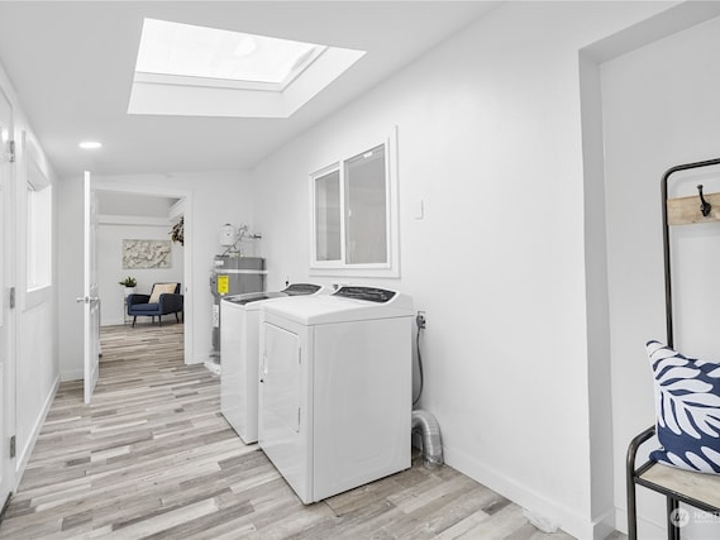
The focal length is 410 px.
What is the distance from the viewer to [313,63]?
2.81 meters

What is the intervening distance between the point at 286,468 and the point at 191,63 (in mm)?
2673

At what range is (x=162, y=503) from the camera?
1962mm

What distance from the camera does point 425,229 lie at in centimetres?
239

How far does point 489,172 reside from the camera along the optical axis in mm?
2013

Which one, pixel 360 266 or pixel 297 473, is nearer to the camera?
pixel 297 473

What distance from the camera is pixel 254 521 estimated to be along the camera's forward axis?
71.7 inches

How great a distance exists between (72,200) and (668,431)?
514cm

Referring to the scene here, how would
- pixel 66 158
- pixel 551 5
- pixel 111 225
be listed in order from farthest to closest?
pixel 111 225, pixel 66 158, pixel 551 5

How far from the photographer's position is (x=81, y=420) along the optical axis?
3.04 metres

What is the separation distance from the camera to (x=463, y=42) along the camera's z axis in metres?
2.14

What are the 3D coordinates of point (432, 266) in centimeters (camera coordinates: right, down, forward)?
(41, -2, 236)

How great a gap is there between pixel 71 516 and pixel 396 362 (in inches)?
65.9

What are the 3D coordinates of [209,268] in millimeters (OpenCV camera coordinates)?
(-1784, -14, 4857)

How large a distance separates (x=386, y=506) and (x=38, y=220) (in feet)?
12.3

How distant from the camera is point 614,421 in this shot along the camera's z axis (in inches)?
67.7

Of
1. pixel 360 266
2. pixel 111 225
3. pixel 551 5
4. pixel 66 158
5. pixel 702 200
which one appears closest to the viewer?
pixel 702 200

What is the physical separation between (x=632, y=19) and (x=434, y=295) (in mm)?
1472

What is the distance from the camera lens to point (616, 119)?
5.56 ft

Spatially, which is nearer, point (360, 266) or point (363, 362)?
point (363, 362)

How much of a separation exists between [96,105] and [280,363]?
1.99m

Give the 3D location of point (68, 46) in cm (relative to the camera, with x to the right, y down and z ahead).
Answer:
(-133, -102, 188)

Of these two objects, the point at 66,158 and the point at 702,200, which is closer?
the point at 702,200
